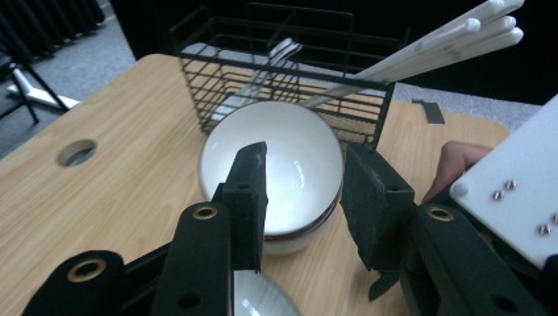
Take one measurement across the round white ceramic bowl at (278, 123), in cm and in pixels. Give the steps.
Real size ≈ 11.8 cm
Edge pixels: (222, 119), (328, 218)
Size in the image = sqrt((328 - 222)^2 + (218 - 119)^2) = 145 px
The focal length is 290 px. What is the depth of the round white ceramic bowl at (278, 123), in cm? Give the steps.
Depth = focal length * real size / size in the image = 290 * 11.8 / 145 = 23.6 cm
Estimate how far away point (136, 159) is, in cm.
35.8
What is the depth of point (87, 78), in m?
1.66
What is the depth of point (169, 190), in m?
0.33
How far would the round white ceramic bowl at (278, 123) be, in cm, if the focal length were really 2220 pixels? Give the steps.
Depth = focal length * real size / size in the image = 2220 * 11.8 / 145 = 180.7 cm
